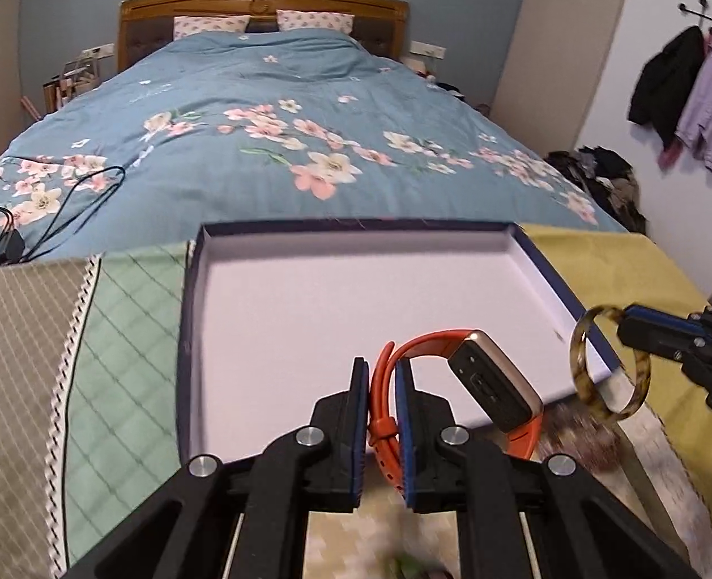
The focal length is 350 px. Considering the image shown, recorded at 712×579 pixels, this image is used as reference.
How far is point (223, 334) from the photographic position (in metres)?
0.221

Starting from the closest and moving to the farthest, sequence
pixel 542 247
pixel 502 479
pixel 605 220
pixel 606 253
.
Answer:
pixel 502 479
pixel 542 247
pixel 606 253
pixel 605 220

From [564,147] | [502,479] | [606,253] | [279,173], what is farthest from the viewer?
[564,147]

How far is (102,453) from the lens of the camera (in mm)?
145

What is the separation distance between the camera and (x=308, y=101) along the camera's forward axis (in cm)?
85.6

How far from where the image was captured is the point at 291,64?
4.353 ft

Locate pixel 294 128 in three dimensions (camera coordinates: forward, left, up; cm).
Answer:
(68.1, 13.6, 34.1)

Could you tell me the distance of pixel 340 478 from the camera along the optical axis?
0.071 metres

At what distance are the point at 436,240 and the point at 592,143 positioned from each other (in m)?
1.890

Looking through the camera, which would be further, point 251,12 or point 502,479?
point 251,12

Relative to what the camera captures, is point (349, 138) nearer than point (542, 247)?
No

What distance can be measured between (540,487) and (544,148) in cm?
236.5

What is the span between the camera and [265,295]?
25.1 centimetres

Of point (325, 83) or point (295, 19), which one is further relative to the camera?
point (295, 19)

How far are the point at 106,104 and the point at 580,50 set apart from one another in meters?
2.362

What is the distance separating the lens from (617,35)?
3.628 feet

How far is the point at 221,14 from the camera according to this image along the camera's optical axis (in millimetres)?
1419

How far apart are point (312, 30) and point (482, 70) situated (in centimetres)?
134.8

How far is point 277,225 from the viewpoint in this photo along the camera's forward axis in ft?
0.892

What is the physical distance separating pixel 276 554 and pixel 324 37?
1.984 m

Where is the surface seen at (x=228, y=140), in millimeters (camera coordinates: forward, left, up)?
(524, 219, 248)

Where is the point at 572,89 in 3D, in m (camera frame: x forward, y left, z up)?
(1.537, -1.284, 1.202)

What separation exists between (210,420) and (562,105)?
2334 mm
